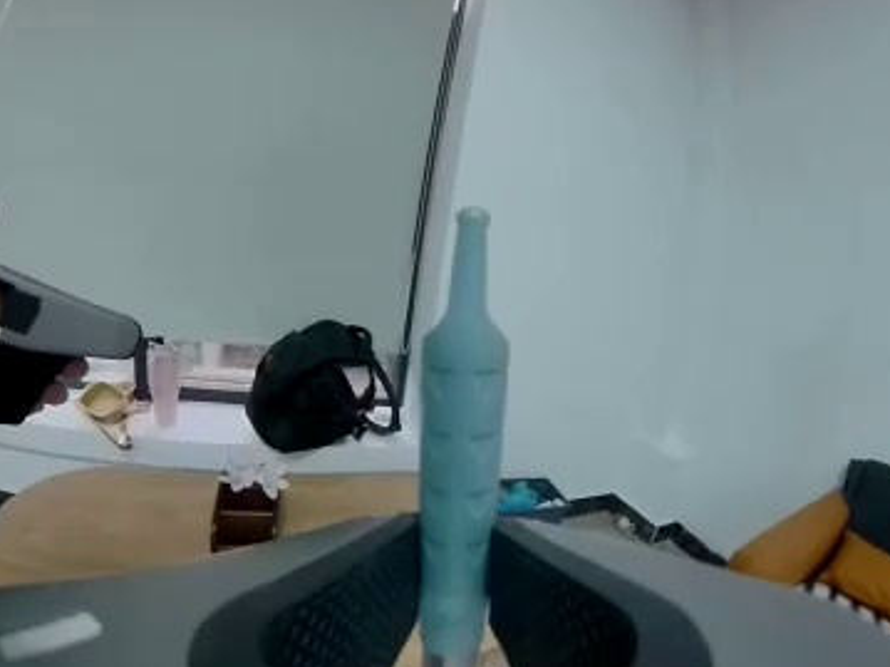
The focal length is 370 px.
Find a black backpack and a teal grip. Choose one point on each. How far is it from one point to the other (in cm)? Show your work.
Black backpack: at (306, 405), depth ≈ 98.1 cm
Teal grip: at (464, 350), depth ≈ 9.8 cm
Difference across the image ≈ 45.6 cm
Depth difference = 98.1 - 9.8 = 88.3 cm
Straight-line distance = sqrt(difference across the image^2 + depth difference^2) = sqrt(45.6^2 + 88.3^2) = 99.4 cm
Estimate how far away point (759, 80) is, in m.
1.023
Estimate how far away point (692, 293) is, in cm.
135.1
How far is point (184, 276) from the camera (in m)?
1.015
